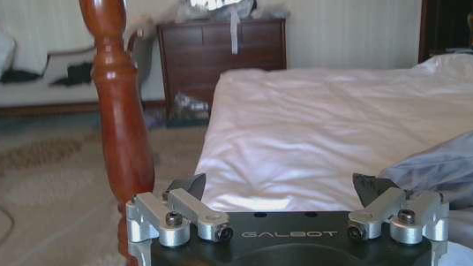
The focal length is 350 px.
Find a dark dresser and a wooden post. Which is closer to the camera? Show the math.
Dark dresser: pixel (197, 53), depth ≈ 321.4 cm
Wooden post: pixel (128, 155), depth ≈ 70.6 cm
Compare the depths: 70.6 < 321.4
Answer: wooden post
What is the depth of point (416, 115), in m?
0.98
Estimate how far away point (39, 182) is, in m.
2.11
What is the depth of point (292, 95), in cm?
131.1
